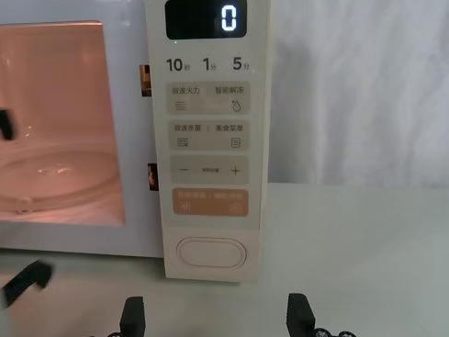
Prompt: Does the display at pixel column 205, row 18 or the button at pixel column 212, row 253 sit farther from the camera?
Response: The button.

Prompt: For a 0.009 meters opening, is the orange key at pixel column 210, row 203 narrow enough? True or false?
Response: False.

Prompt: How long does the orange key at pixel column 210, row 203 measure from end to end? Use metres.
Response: About 0.058 meters.

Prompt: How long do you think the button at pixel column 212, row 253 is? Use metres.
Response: About 0.058 meters.

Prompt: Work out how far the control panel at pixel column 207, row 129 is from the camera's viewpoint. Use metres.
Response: About 0.258 meters.

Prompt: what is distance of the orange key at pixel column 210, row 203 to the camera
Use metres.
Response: About 0.281 meters.

